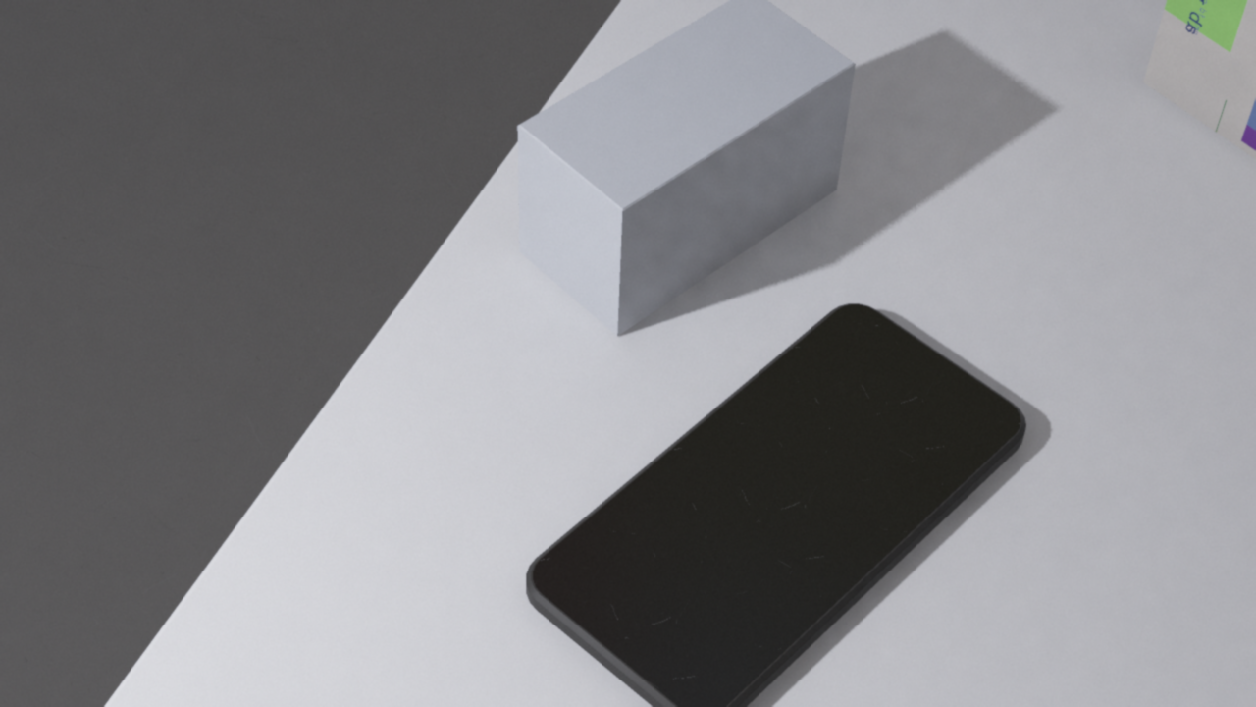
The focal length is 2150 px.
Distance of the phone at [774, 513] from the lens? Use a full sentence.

From the viewpoint of this photo, the phone at [774, 513] is 63.6 cm away.

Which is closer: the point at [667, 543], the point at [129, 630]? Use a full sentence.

Looking at the point at [667, 543] and the point at [129, 630], the camera sits closer to the point at [667, 543].

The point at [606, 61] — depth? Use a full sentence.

Measured from the camera, the point at [606, 61] is 77.3 cm away.

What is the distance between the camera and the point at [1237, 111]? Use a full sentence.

The point at [1237, 111] appears at a camera distance of 74.4 cm.

